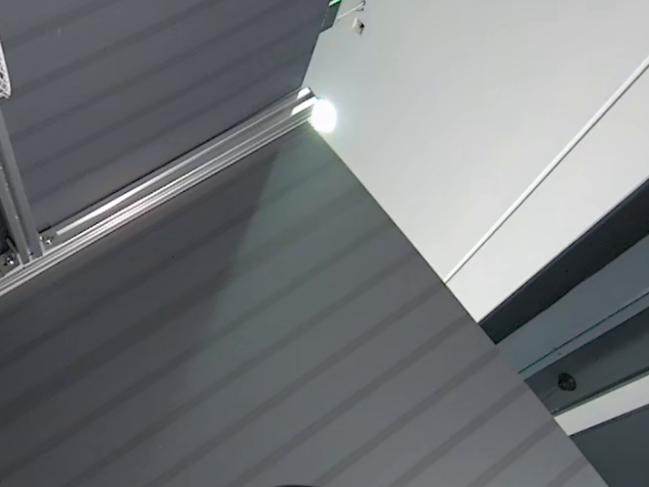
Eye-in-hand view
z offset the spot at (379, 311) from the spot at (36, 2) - 374 millimetres
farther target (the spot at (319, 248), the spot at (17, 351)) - the spot at (319, 248)
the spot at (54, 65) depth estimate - 588 millimetres
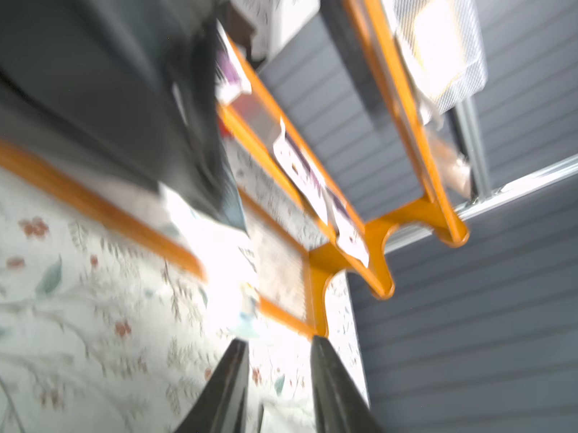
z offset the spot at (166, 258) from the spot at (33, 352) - 112 millimetres
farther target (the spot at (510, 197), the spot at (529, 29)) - the spot at (510, 197)
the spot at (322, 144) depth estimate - 663 millimetres
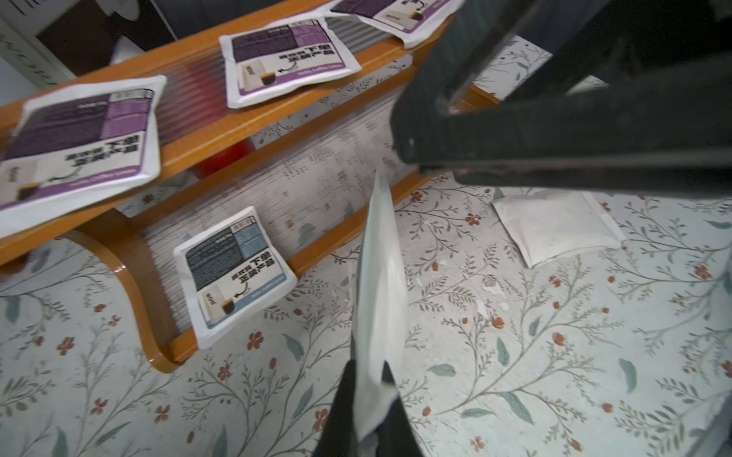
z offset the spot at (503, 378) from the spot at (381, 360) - 158 millimetres
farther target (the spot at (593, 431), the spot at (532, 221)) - the spot at (532, 221)
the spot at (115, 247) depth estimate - 252 millimetres
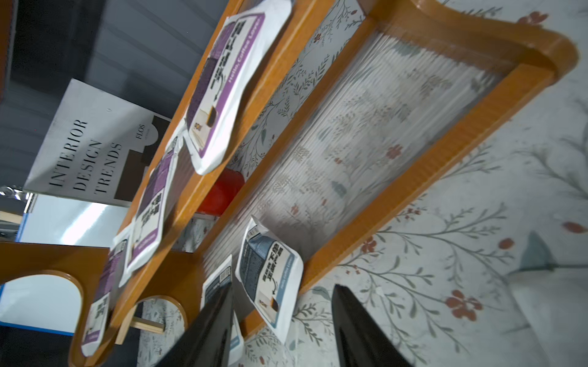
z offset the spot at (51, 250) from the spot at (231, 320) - 202 millimetres
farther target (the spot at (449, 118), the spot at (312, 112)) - the spot at (312, 112)
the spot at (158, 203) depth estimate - 167 millimetres
